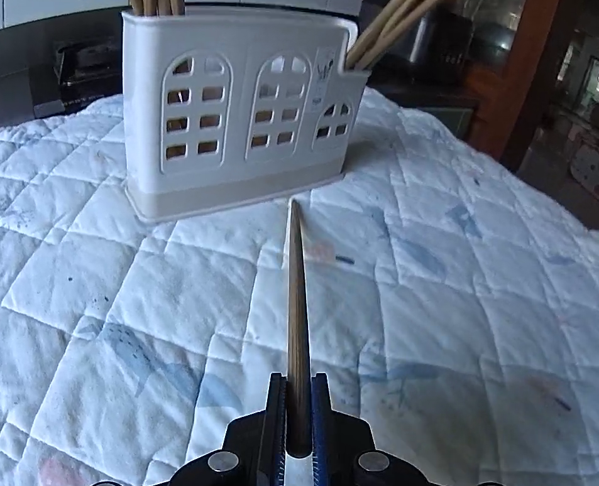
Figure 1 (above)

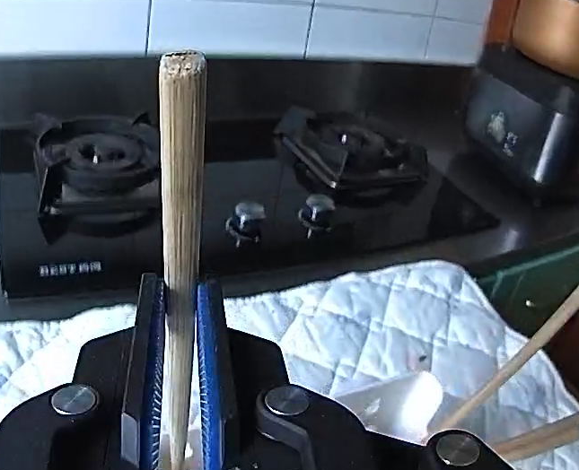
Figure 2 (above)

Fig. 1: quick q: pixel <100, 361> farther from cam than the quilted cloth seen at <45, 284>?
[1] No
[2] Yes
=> 1
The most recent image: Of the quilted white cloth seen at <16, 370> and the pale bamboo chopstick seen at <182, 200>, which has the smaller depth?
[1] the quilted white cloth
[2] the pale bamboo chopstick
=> 2
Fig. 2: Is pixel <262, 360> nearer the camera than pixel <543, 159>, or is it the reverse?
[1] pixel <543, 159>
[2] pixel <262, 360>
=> 2
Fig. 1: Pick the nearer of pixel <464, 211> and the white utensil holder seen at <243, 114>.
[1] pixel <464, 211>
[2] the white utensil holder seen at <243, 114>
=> 2
